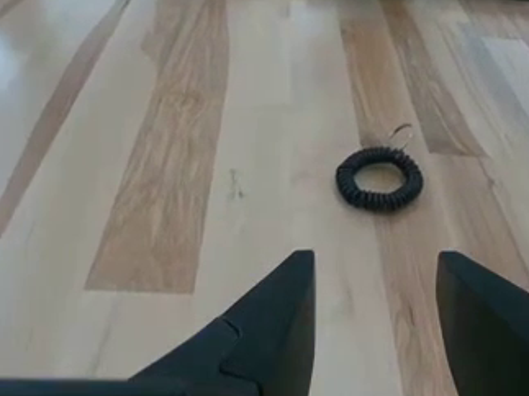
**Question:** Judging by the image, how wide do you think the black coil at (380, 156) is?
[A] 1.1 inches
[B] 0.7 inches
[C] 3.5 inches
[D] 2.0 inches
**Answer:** [D]

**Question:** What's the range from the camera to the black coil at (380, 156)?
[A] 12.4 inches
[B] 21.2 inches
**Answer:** [A]

